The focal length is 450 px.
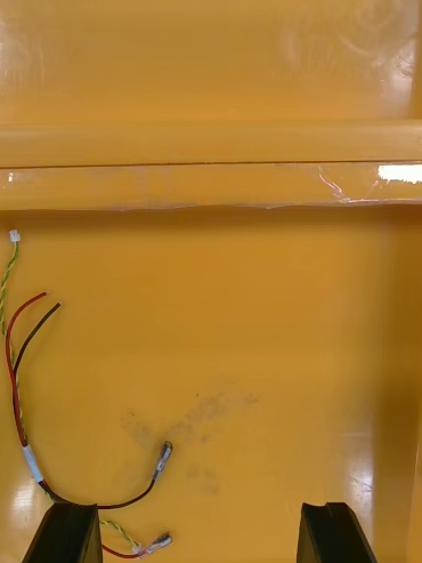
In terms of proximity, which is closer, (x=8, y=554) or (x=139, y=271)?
(x=139, y=271)

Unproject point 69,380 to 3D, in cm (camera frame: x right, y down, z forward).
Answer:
(-8.1, 5.6, 25.2)

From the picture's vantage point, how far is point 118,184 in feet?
0.56

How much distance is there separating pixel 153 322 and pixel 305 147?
0.410ft

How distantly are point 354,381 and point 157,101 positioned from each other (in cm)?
18.8

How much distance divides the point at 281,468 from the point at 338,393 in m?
0.06

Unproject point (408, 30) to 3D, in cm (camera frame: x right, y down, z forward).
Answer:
(9.8, -12.4, 22.7)

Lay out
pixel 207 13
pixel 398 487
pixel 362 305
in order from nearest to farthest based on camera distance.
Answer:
pixel 207 13, pixel 362 305, pixel 398 487

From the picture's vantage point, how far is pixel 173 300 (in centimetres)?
24.6

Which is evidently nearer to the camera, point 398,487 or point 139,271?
point 139,271

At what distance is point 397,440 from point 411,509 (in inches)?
2.03

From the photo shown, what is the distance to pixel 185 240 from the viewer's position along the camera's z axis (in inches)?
9.46

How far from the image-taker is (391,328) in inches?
10.11

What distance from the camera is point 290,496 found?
10.80 inches

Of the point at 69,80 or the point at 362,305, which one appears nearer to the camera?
the point at 69,80

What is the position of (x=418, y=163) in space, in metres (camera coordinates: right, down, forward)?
(0.079, -0.045, 0.175)

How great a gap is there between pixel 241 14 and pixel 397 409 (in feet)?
0.76

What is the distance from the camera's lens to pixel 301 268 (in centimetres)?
24.7

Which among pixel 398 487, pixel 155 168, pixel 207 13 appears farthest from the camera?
pixel 398 487

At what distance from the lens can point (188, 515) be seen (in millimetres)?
273

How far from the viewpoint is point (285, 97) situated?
0.23m

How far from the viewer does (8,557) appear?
27.2cm

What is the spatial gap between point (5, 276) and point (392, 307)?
21.4 cm
